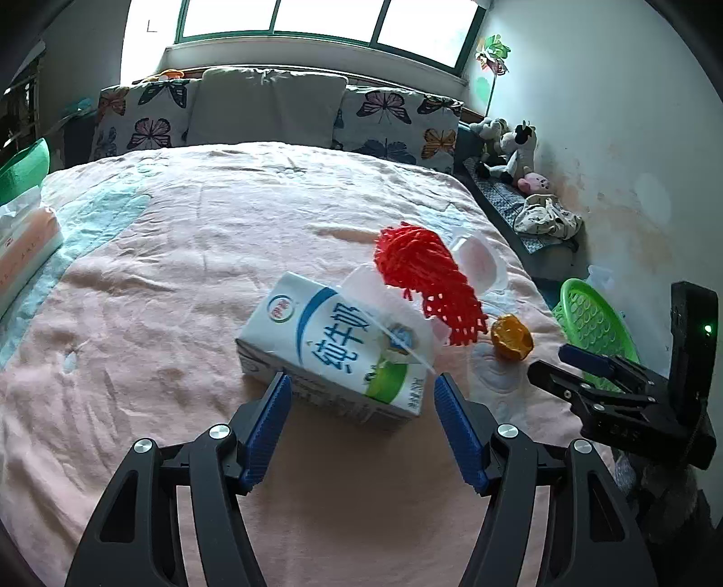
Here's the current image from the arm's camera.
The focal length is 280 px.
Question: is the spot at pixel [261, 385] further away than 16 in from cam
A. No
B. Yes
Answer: A. No

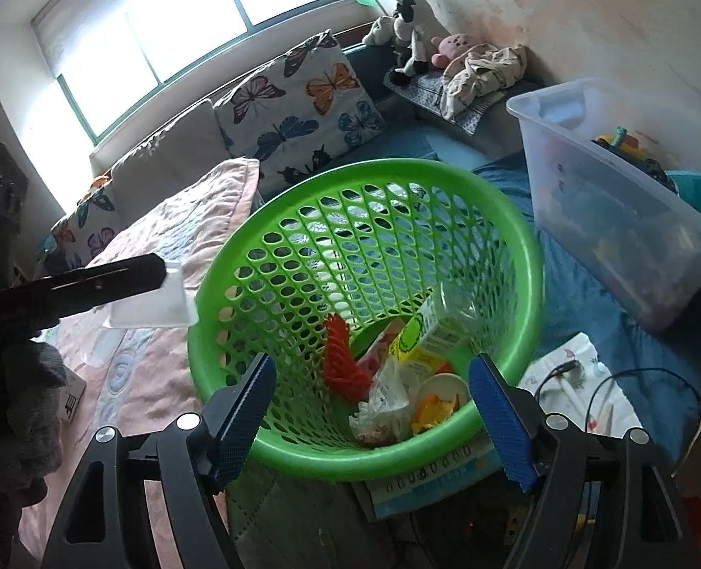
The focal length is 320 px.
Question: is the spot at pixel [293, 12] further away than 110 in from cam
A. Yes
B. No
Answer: B. No

